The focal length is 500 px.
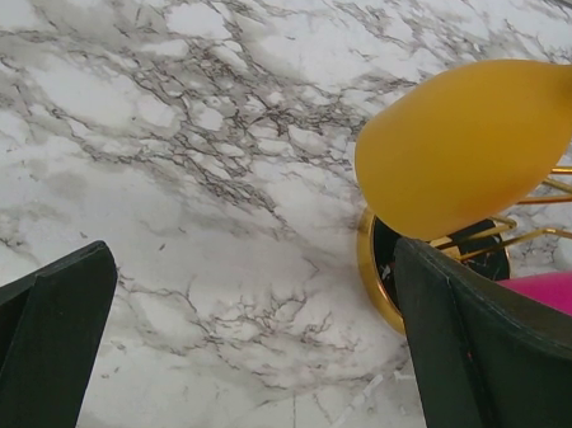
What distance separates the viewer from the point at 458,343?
102 millimetres

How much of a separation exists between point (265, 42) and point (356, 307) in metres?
0.26

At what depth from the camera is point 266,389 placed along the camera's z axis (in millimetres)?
368

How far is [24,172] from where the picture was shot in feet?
1.13

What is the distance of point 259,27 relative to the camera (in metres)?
0.46

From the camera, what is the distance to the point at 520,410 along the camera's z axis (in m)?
0.08

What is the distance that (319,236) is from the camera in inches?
16.63

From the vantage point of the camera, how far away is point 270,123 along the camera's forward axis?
0.44 meters

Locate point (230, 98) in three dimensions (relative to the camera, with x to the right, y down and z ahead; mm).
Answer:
(-48, -101, 428)

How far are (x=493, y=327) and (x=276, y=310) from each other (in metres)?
0.31

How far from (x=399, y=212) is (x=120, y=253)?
0.20 meters

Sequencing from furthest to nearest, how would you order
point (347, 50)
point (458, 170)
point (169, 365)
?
point (347, 50) → point (169, 365) → point (458, 170)

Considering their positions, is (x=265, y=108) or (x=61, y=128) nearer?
(x=61, y=128)

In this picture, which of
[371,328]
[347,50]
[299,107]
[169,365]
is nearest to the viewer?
[169,365]

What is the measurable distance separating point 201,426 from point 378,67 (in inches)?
14.61

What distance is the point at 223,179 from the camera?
403 millimetres

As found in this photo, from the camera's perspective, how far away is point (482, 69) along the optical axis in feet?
0.73

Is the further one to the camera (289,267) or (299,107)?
(299,107)

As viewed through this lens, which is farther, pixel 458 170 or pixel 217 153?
pixel 217 153

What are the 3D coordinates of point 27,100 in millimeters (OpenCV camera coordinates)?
(-191, -83, 358)

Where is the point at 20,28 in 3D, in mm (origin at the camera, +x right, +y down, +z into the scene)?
(-205, -143, 372)

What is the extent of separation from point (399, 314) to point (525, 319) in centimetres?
33.5

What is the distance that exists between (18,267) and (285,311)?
7.55 inches
